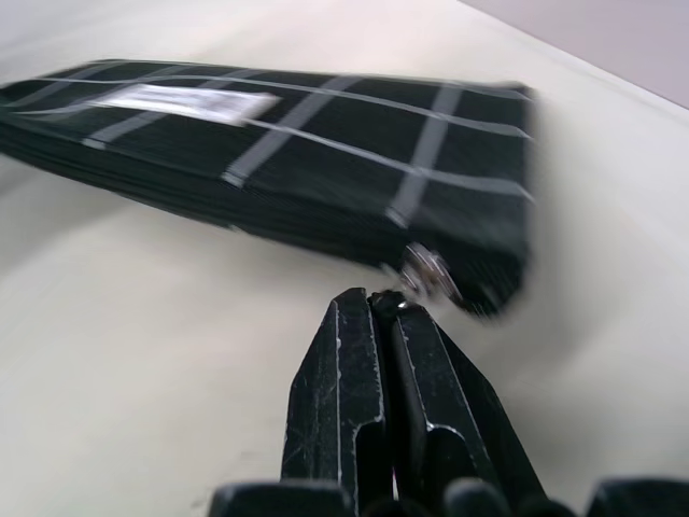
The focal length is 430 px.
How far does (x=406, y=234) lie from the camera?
92 mm

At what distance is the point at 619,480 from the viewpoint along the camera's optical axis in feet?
0.16

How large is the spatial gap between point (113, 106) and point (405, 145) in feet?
0.35

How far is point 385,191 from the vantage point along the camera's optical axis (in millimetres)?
103

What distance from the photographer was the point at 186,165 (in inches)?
4.70

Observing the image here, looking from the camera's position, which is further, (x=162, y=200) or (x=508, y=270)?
(x=162, y=200)

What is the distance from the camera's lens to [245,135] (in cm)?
12.7

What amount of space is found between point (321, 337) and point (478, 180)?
0.201 ft

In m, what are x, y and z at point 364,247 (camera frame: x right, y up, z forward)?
(0.006, 0.003, 0.099)

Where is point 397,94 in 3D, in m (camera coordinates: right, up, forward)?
(0.021, 0.059, 0.152)

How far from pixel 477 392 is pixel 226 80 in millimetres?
155

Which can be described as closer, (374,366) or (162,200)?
(374,366)

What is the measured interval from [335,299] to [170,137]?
0.272 feet

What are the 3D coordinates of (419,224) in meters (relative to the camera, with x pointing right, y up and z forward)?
(0.017, 0.007, 0.093)

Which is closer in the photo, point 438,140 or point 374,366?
point 374,366

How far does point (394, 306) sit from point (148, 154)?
0.09 metres

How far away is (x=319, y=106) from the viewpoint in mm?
140

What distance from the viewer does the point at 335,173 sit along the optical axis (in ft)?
0.36

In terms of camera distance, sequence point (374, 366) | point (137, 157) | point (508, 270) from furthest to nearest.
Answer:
point (137, 157) → point (508, 270) → point (374, 366)

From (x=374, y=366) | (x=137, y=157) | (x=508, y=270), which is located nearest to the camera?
(x=374, y=366)

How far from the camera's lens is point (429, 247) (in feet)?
0.30

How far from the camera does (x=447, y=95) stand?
0.15 metres
